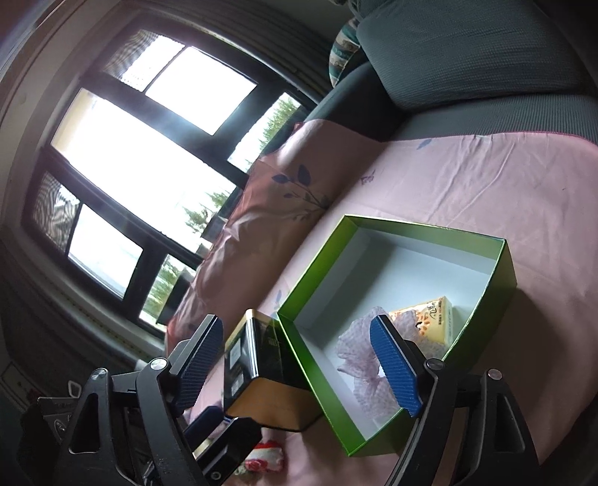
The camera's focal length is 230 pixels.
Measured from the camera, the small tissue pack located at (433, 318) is 18.5 centimeters away.
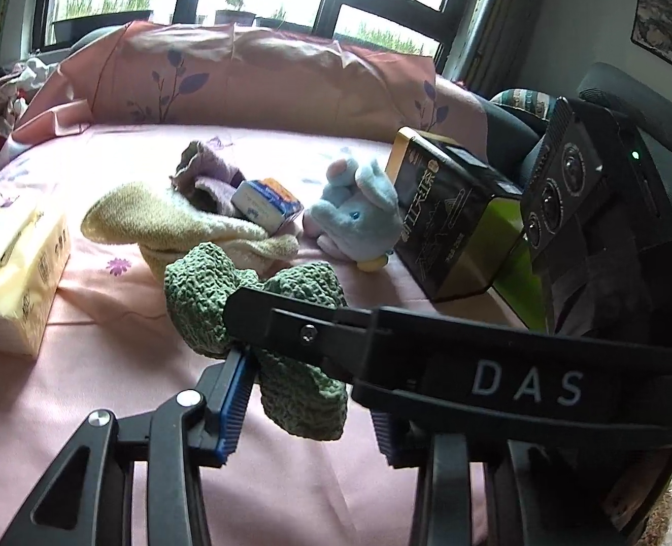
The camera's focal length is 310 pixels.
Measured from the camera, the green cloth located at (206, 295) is 11.1 centimeters away.
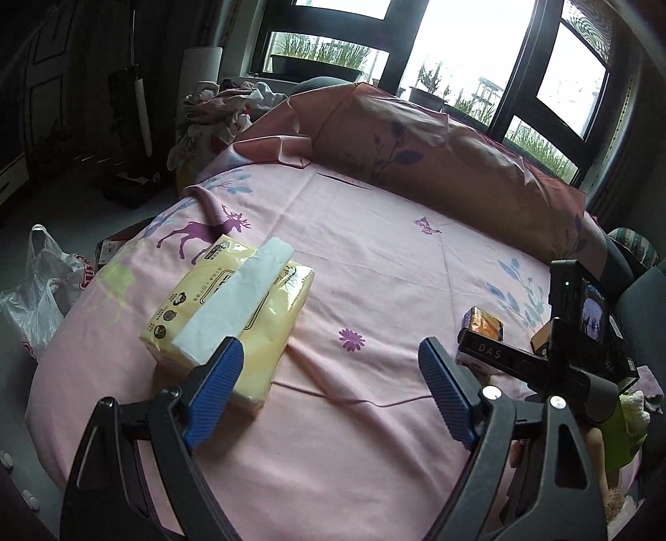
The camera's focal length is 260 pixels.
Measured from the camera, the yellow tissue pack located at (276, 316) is 16.6 centimeters away.
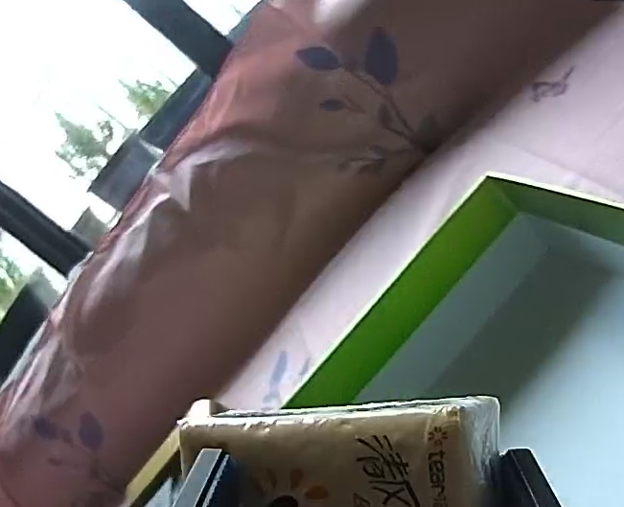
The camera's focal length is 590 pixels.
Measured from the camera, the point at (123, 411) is 69.3 centimeters away.
